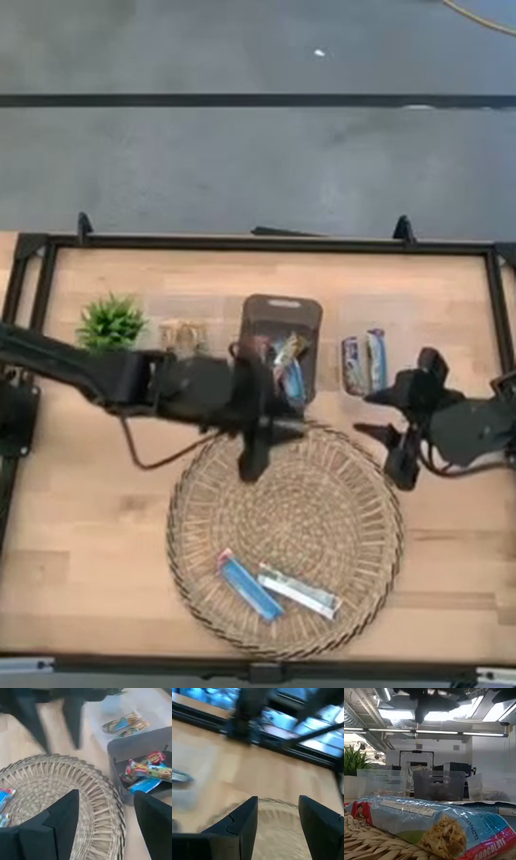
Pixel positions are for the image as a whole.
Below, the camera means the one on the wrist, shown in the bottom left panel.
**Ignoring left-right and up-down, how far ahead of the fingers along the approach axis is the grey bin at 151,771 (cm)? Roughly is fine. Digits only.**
23

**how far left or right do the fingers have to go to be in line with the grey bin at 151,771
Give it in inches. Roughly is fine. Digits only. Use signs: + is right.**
5

